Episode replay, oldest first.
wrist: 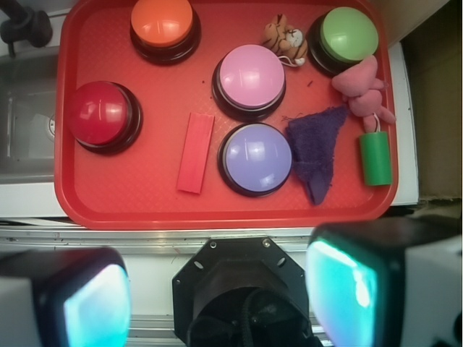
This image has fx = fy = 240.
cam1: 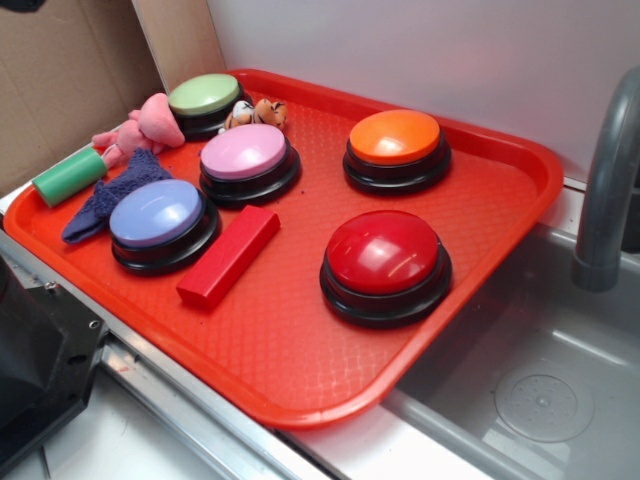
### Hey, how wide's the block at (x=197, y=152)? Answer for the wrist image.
The block at (x=197, y=152) is approximately 2.7 cm in width.

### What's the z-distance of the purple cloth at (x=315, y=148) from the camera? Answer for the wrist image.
From the lens, the purple cloth at (x=315, y=148) is about 26.9 cm away.

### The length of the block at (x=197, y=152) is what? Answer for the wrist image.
The longest side of the block at (x=197, y=152) is approximately 8.9 cm.

